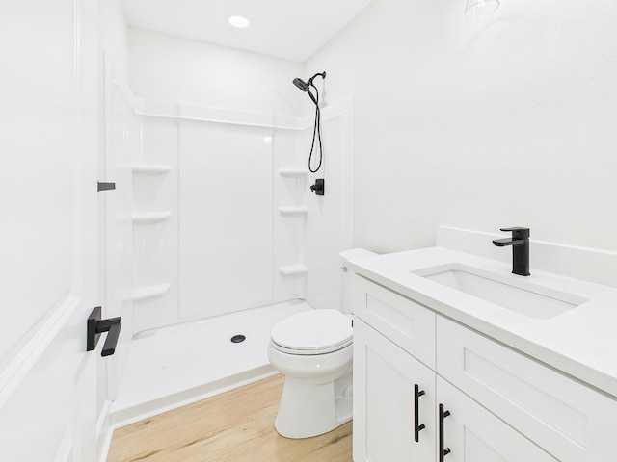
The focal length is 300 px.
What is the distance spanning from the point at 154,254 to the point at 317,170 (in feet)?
4.73

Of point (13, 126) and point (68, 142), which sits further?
point (68, 142)

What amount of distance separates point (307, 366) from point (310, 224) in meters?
1.44

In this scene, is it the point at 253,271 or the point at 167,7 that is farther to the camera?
the point at 253,271

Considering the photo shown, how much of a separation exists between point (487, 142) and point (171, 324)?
243 cm

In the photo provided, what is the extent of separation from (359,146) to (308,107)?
902 millimetres

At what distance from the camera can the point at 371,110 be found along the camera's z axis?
6.07ft

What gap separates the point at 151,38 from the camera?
221cm

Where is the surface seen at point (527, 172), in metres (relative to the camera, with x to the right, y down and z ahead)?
(0.80, -0.21, 1.08)

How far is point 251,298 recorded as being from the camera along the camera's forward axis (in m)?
2.64

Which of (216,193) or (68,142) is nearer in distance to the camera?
(68,142)

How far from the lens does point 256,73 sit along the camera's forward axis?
2564 millimetres

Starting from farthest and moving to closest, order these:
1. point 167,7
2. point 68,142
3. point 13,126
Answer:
point 167,7
point 68,142
point 13,126

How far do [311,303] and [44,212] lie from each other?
2.39 meters

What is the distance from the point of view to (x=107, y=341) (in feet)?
1.88

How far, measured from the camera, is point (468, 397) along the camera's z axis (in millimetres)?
702

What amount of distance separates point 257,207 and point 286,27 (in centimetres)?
139

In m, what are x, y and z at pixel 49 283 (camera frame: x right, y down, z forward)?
(-0.38, 0.08, 0.43)

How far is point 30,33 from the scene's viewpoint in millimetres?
381

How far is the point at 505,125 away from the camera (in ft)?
3.74

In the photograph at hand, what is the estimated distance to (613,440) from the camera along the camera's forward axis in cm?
46

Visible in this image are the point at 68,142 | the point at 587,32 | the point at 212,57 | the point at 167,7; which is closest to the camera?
the point at 68,142

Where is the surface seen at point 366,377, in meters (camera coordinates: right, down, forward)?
(0.21, 0.54, 1.08)
